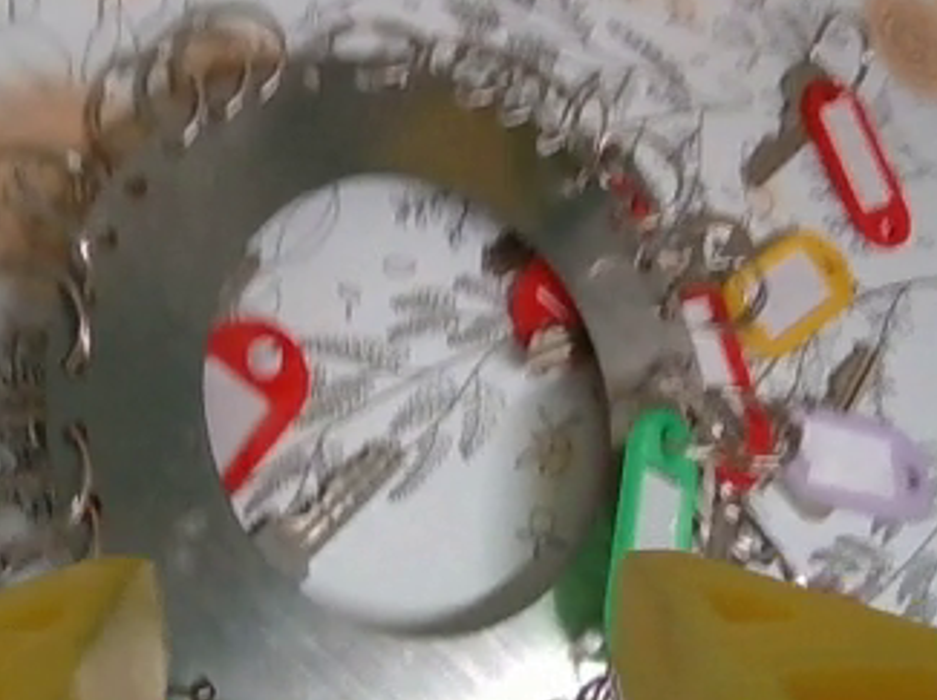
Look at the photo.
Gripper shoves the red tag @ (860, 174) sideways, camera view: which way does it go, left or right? Right.
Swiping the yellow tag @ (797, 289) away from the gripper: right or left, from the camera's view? Right.
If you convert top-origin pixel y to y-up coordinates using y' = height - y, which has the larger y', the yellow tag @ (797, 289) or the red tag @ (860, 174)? The red tag.
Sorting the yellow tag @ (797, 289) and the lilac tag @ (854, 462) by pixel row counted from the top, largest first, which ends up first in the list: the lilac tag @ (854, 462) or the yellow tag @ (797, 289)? The lilac tag.
